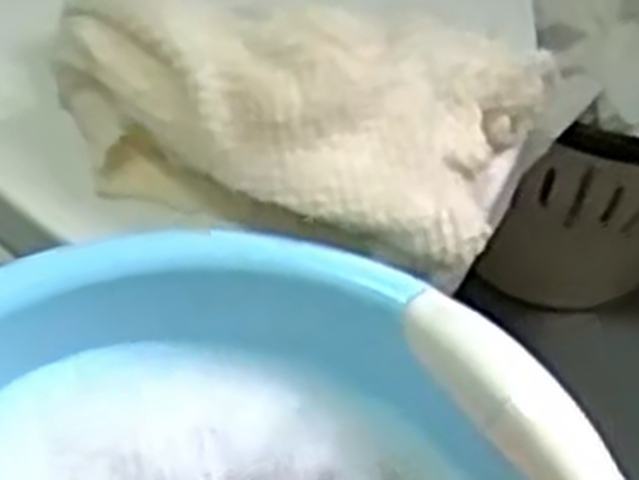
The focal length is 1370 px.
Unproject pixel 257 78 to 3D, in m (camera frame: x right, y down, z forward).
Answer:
(-0.026, -0.068, 0.576)

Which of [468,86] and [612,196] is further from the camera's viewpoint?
[612,196]

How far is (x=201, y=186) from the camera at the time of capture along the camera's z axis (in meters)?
0.63

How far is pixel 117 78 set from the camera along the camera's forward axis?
0.60m

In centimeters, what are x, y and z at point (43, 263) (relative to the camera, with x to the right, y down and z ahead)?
(-12.1, 1.0, 59.5)

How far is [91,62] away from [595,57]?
423 millimetres

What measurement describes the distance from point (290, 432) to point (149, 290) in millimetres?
89

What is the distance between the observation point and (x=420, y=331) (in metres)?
0.57

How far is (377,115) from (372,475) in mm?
156

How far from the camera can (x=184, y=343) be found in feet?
1.99

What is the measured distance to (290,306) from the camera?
23.87 inches

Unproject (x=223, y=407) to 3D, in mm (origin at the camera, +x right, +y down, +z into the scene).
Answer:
(-43, 74, 603)

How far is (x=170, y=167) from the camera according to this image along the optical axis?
624mm

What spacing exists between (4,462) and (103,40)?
0.19m

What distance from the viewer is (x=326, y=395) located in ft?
1.98

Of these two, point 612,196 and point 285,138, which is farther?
point 612,196

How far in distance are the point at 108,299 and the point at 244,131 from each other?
0.322 feet

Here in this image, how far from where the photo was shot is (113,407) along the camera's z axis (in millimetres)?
599

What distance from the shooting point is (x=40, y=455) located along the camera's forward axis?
58.8 cm

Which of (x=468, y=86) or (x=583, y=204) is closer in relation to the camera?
(x=468, y=86)
